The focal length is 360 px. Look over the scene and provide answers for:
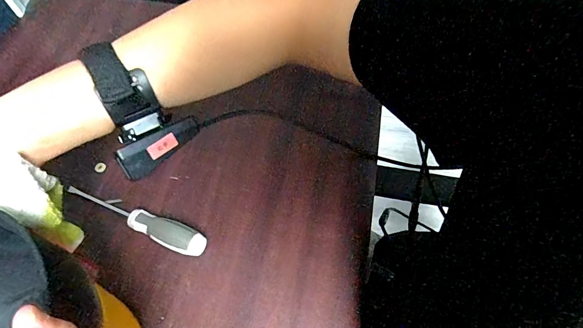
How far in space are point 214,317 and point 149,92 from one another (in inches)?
8.80

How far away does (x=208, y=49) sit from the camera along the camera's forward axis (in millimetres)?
307

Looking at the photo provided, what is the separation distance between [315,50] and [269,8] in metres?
0.050

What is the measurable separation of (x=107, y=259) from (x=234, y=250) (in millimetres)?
137

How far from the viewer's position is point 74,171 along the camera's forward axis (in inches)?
16.78

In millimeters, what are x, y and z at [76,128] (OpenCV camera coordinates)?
(-155, -25, 259)

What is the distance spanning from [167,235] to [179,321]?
0.277 ft

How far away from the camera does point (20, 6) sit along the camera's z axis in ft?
1.986

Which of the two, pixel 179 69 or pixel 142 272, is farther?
pixel 142 272

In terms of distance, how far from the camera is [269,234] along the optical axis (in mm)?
399

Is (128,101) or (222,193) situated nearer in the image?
(128,101)

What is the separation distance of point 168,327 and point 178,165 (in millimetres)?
184

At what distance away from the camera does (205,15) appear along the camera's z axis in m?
0.292

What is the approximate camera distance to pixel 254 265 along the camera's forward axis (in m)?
0.382

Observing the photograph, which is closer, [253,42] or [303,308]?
[253,42]

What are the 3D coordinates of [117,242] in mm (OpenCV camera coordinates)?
(-193, 88, 400)

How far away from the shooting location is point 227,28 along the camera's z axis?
299mm

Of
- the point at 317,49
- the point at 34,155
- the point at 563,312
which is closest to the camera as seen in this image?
the point at 34,155

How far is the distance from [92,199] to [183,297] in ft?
0.523

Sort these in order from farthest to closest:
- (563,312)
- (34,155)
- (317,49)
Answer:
(563,312) > (317,49) > (34,155)

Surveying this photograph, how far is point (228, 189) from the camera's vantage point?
1.380 ft

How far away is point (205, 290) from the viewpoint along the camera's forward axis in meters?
0.369

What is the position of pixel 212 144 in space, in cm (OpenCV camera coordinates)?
(-9.7, -2.4, 44.5)
